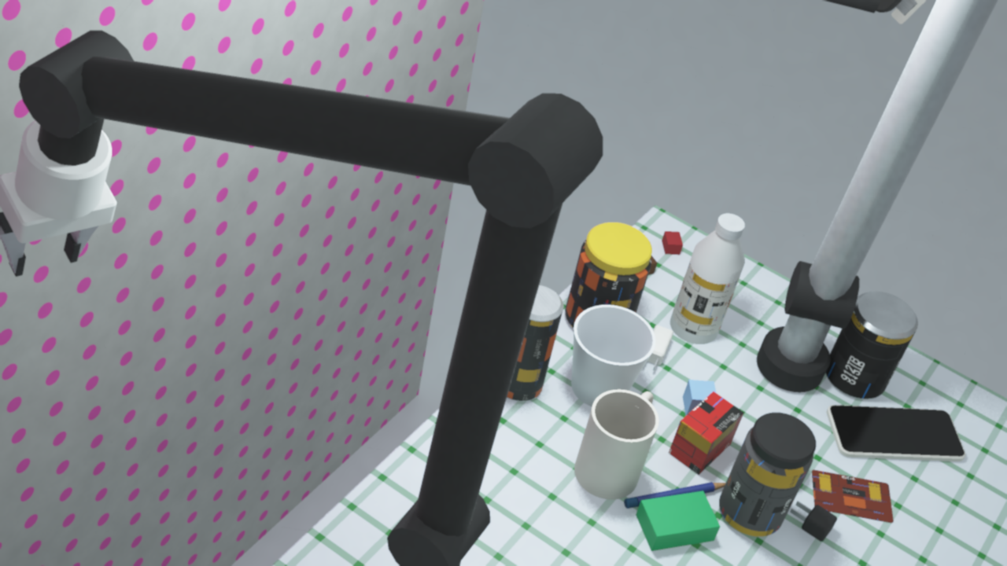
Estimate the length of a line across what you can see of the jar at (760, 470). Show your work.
Physical span ≈ 6.8 cm
Endpoints: (735, 459), (799, 489)
Span in pixels = √((799 − 735)² + (489 − 459)²) = 71 px
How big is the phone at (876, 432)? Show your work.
Physical span ≈ 14.9 cm
Endpoints: (832, 430), (958, 436)
Span in pixels = √((958 − 832)² + (436 − 430)²) = 126 px
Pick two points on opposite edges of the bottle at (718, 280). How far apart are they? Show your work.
Physical span ≈ 5.7 cm
Endpoints: (687, 269), (735, 287)
Span in pixels = √((735 − 687)² + (287 − 269)²) = 51 px
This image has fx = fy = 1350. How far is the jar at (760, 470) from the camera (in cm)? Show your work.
Depth = focal length × physical span / span in pixels = 1350 × 6.8 / 71 = 129.3 cm
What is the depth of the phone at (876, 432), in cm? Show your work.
Depth = focal length × physical span / span in pixels = 1350 × 14.9 / 126 = 159.6 cm
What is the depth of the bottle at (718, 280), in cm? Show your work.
Depth = focal length × physical span / span in pixels = 1350 × 5.7 / 51 = 150.9 cm
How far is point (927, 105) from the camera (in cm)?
124.0
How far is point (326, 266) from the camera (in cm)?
176.8
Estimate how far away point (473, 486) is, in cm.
103.7
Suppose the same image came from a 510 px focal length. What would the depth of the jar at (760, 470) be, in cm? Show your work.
Depth = focal length × physical span / span in pixels = 510 × 6.8 / 71 = 48.8 cm
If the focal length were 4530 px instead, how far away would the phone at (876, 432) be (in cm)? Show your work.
Depth = focal length × physical span / span in pixels = 4530 × 14.9 / 126 = 535.7 cm
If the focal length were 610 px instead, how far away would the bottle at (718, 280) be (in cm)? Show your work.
Depth = focal length × physical span / span in pixels = 610 × 5.7 / 51 = 68.2 cm
